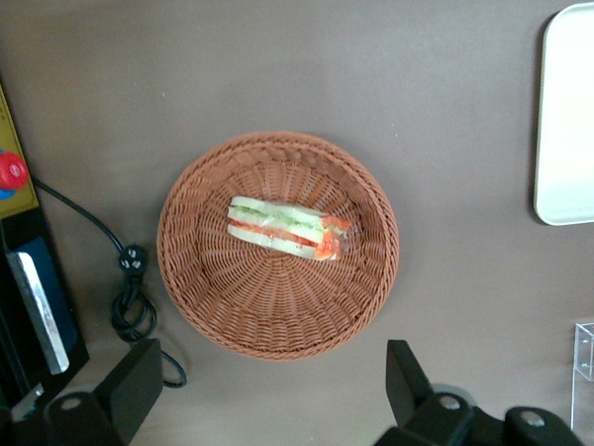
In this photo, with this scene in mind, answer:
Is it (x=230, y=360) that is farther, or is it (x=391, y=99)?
(x=230, y=360)

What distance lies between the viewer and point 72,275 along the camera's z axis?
0.535 m

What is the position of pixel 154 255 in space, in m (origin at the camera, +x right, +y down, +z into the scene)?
(-0.193, 0.044, 0.527)

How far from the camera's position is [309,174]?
48.5cm

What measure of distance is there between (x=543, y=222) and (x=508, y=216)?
0.163 ft

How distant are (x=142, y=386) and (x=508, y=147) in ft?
1.662

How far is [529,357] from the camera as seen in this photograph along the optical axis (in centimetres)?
56.6

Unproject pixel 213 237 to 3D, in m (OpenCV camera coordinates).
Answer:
(-0.110, 0.019, 0.508)

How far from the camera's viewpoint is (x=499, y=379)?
0.576 meters

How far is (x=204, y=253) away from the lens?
0.516m

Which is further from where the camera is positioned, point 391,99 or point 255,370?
point 255,370

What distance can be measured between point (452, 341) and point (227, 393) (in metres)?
0.348

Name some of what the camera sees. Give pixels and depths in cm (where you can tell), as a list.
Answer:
- sandwich [286,227]: 41.6 cm
- cream tray [580,118]: 47.4 cm
- round reddish-brown wicker basket [273,336]: 52.6 cm
- coiled black cable [130,296]

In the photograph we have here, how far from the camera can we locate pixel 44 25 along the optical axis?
45.7 centimetres

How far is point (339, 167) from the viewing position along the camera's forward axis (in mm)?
441

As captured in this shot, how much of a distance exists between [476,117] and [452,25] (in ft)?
0.374

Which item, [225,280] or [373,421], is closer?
[225,280]

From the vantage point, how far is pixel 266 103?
47.7cm
